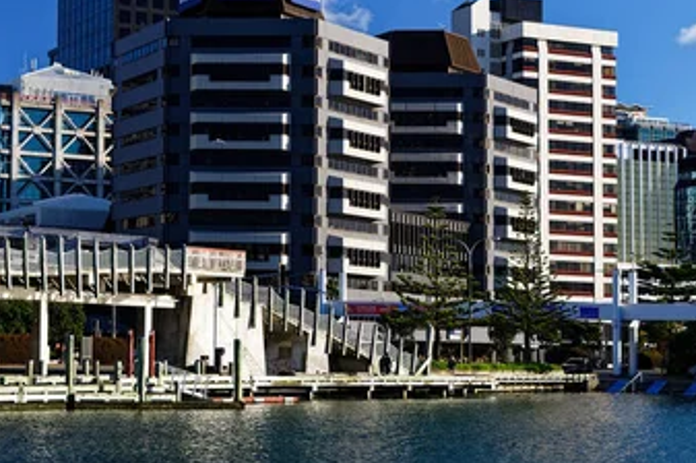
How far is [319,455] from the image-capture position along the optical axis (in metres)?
71.4

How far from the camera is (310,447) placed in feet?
248

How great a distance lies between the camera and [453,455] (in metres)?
73.7

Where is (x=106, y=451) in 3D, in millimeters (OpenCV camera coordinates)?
(-11734, 10692, 70081)

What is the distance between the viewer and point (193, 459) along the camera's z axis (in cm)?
6786

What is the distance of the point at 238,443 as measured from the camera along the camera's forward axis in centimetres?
7683

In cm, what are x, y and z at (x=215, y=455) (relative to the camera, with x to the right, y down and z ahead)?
(-642, 1089, 6997)

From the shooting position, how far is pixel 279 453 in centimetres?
7191

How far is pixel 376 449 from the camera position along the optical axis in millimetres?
75615

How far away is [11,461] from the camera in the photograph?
210 feet

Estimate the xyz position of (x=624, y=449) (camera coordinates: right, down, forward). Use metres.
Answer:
(15.28, 12.04, 79.08)

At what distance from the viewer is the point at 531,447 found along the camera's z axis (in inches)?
3127
